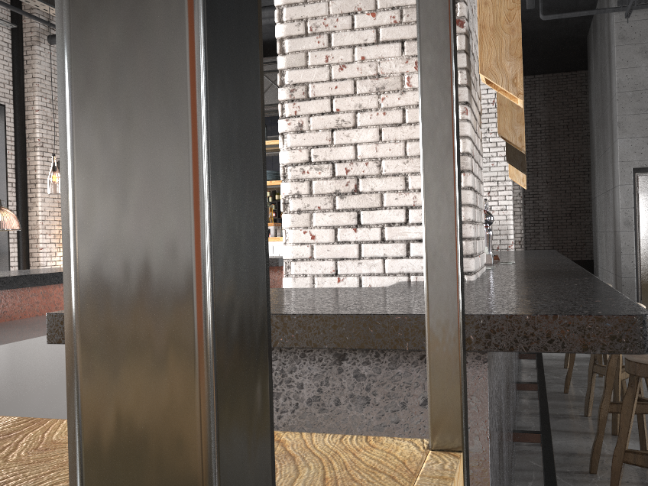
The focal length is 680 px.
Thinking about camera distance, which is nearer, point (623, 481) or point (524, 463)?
point (623, 481)

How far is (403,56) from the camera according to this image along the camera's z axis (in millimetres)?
2781

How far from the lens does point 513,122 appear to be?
328 cm

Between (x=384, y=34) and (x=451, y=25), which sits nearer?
(x=451, y=25)

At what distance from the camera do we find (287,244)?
294 centimetres

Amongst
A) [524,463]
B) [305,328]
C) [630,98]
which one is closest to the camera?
[305,328]

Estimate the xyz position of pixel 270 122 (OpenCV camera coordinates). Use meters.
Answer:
(-1.09, -2.43, 13.70)

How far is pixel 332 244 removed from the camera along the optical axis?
2.88m

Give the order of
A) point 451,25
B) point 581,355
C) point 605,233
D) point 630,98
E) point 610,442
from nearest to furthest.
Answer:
point 451,25 → point 610,442 → point 581,355 → point 630,98 → point 605,233

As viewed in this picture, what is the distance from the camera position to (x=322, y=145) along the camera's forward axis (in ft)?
9.49

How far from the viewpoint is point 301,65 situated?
2.91 meters

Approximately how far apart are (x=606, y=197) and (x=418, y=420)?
32.5ft

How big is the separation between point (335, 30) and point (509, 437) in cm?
191

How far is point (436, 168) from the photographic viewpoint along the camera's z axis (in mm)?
709

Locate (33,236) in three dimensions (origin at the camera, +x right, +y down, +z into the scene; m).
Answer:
(-4.35, -0.10, 10.19)

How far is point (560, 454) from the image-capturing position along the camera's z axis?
385 centimetres

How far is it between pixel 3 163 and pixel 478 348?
32.2 feet

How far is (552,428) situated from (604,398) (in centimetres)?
94

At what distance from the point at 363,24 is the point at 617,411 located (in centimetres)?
234

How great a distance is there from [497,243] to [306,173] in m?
7.09

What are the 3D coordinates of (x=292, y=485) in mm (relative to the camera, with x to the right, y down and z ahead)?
(-29, 223, 625)

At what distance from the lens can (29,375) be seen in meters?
3.81
